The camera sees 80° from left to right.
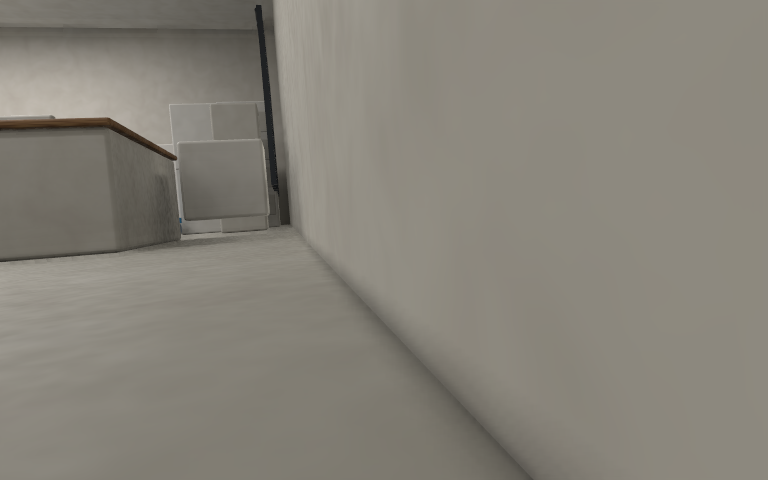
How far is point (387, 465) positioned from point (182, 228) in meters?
7.339

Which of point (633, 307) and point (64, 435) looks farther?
point (64, 435)

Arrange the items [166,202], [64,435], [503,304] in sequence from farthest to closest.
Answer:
[166,202]
[64,435]
[503,304]

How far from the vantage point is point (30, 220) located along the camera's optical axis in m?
2.829

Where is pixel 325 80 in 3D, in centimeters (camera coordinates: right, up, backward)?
(-13.1, 35.7, -103.6)

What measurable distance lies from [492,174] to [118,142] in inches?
134.28

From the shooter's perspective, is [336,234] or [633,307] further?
[336,234]

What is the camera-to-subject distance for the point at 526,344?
0.773 feet

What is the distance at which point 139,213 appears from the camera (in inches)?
133.49

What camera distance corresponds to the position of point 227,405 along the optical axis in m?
0.366

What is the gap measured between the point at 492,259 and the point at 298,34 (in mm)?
1830

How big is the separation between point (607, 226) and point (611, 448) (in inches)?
3.36

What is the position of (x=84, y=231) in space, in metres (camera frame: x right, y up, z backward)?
(-1.875, 0.053, -2.894)

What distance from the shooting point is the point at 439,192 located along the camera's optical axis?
34.7 centimetres

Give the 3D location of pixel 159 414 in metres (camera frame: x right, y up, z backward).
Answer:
(-0.174, -0.135, -0.358)

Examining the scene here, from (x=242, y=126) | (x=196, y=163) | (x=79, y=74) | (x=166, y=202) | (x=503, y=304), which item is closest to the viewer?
(x=503, y=304)

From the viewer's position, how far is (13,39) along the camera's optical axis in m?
8.947

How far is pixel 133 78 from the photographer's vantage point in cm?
941.9

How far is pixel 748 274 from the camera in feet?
0.389

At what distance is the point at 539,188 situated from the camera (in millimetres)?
212

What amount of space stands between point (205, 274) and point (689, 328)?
1.334m

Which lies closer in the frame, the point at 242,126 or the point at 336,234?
the point at 336,234

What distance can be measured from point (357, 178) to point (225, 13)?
983.9cm
